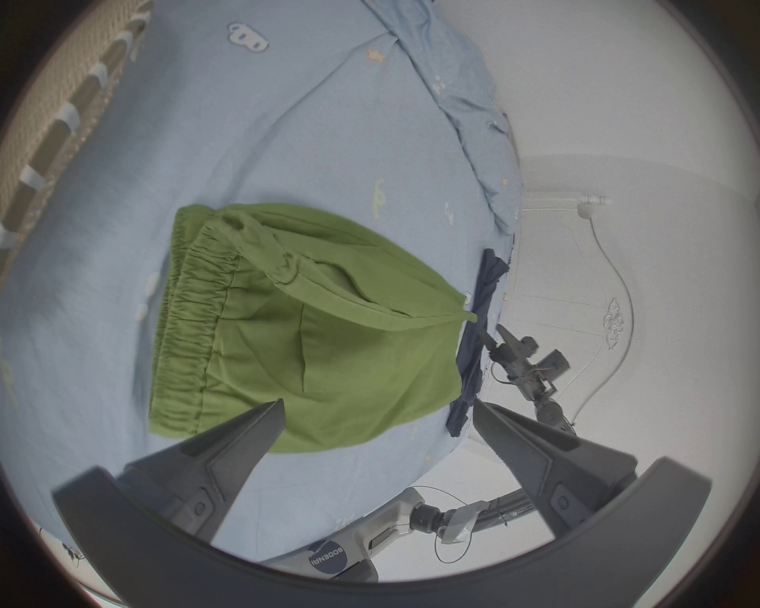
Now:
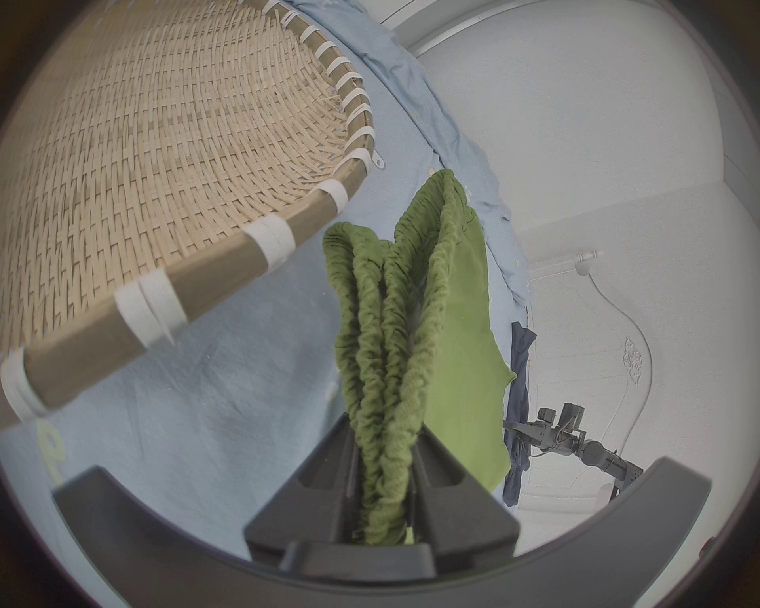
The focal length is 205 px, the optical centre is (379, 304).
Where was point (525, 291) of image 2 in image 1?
[511, 218]
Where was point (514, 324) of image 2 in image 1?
[487, 251]
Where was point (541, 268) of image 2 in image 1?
[540, 199]
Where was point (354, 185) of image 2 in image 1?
moved
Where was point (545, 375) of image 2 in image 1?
[519, 311]
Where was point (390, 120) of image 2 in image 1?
[311, 0]
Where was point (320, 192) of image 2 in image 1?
moved
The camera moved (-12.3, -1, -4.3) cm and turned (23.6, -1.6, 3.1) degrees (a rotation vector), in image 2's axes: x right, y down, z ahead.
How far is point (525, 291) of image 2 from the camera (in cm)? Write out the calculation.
Match in image 1: (511, 218)
Lens distortion: too large to triangulate
Depth: about 77.4 cm
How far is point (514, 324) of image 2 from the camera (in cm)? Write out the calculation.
Match in image 1: (487, 251)
Lens distortion: too large to triangulate
Depth: about 61.7 cm
